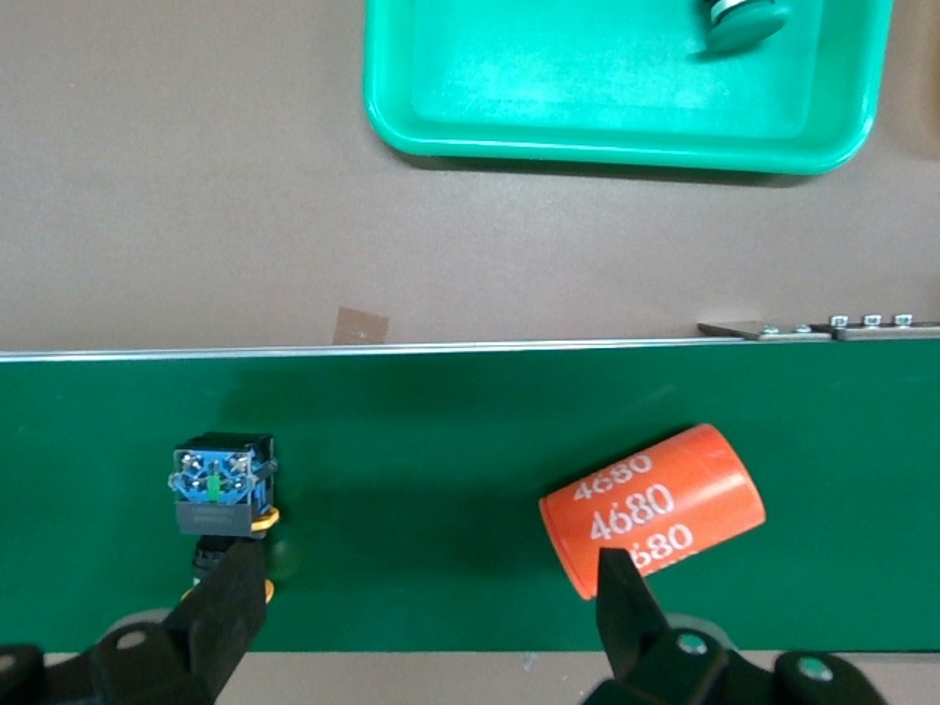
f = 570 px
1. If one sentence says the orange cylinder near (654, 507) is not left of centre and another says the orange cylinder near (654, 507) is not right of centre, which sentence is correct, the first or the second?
the first
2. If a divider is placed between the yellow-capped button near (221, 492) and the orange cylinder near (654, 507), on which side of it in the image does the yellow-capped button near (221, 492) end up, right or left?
left
